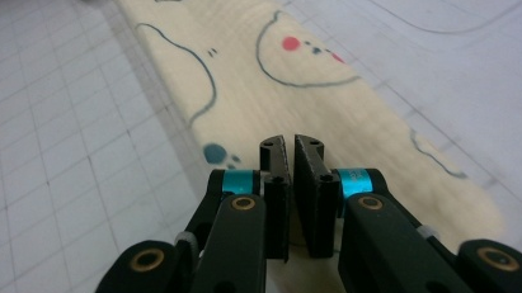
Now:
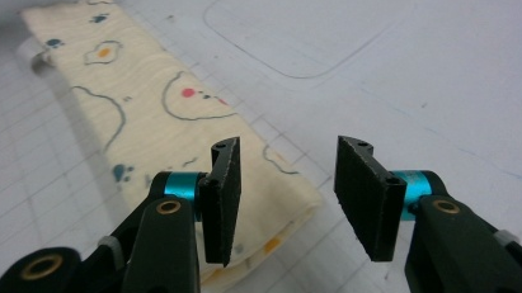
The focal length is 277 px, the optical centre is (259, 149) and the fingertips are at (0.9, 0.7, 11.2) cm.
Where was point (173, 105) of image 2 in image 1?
[271, 63]
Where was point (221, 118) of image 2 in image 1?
[339, 86]
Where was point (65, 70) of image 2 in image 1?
[132, 7]
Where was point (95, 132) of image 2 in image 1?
[176, 94]
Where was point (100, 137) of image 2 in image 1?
[183, 103]
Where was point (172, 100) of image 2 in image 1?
[269, 55]
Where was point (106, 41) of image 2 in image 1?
out of view
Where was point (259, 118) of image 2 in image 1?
[383, 85]
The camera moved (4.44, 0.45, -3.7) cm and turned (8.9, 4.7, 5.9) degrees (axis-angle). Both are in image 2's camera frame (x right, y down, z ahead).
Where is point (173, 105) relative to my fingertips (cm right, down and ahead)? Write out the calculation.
Match in image 1: (271, 63)
Lens distortion: small
With the camera's turn undone = (271, 63) rotated by (-8.9, -4.7, -5.9) degrees = (242, 109)
Disparity in x = 242 − 173 = 69 px
Pixels from centre = 242 − 259 = -17 px
Depth = (focal length × move right − pixels from centre × move ahead) / disparity = (277 × 4.44 − (-17) × (-3.7)) / 69 = (1229.88 − 62.9) / 69 = 1166.98 / 69 = 16.9 cm
Right of the camera = (x − centre x) × depth / focal length = (173 − 259) × 16.9 / 277 = -5.2 cm
Down from the camera = (y − centre y) × depth / focal length = (105 − 149) × 16.9 / 277 = -2.7 cm
Offset = (right, down, depth) − fingertips = (-5.2, -2.7, 16.9) − (0.9, 0.7, 11.2) = (-6.1, -3.4, 5.7) cm
Would the fingertips close on that exact spot? no
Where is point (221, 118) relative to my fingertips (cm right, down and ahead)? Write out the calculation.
Match in image 1: (339, 86)
Lens distortion: small
With the camera's turn undone = (339, 86) rotated by (-8.9, -4.7, -5.9) degrees = (309, 124)
Disparity in x = 309 − 221 = 88 px
Pixels from centre = 309 − 259 = 50 px
Depth = (focal length × move right − pixels from centre × move ahead) / disparity = (277 × 4.44 − 50 × (-3.7)) / 88 = (1229.88 − (-185)) / 88 = 1414.88 / 88 = 16.1 cm
Right of the camera = (x − centre x) × depth / focal length = (221 − 259) × 16.1 / 277 = -2.2 cm
Down from the camera = (y − centre y) × depth / focal length = (118 − 149) × 16.1 / 277 = -1.8 cm
Offset = (right, down, depth) − fingertips = (-2.2, -1.8, 16.1) − (0.9, 0.7, 11.2) = (-3.1, -2.5, 4.9) cm
Would the fingertips close on that exact spot? no
